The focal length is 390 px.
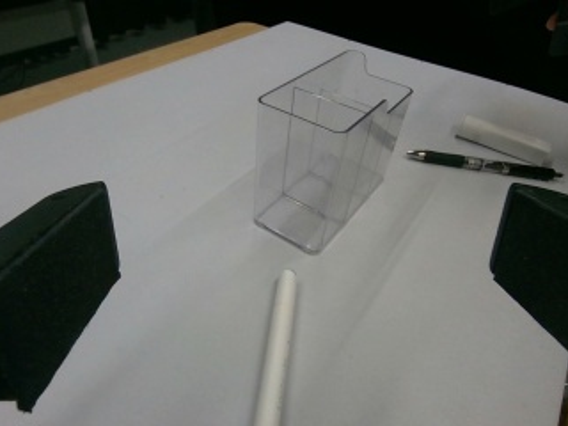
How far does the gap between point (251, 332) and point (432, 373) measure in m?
0.108

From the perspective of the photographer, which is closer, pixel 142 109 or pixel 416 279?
pixel 416 279

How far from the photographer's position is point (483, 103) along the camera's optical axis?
497mm

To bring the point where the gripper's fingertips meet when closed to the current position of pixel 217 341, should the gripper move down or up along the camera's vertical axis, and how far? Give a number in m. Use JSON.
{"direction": "down", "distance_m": 0.074}

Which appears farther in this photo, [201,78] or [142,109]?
[201,78]

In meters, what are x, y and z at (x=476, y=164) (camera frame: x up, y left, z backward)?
(0.048, -0.189, -0.381)

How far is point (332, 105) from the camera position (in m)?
0.259

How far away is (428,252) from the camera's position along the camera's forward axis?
29.5cm

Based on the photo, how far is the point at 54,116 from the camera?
15.68 inches

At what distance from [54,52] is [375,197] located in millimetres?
2172

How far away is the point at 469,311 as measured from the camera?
0.846ft

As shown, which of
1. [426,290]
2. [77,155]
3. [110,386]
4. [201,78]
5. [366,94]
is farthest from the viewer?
[201,78]

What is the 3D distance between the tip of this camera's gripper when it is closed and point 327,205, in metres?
0.145

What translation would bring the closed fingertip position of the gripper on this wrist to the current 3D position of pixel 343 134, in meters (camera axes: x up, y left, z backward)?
(0.046, -0.026, -0.106)

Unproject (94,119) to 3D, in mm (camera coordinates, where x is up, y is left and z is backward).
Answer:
(98, 199, -399)

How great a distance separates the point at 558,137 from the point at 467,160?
15.3cm

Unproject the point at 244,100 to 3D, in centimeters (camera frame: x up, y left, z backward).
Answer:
(13.4, 4.7, -45.5)

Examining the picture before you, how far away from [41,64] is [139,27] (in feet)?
2.618

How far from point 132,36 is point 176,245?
2620mm

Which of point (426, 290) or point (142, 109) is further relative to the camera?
point (142, 109)

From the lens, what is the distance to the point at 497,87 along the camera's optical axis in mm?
538

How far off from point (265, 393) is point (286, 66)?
456 millimetres

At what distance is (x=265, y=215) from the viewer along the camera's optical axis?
0.956 feet

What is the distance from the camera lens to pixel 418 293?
0.265 metres

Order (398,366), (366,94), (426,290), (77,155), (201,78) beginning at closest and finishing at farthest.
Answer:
(398,366) → (426,290) → (366,94) → (77,155) → (201,78)

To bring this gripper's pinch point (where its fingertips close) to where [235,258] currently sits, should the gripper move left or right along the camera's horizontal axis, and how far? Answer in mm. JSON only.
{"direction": "left", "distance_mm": 42}

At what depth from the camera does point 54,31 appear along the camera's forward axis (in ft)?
5.257
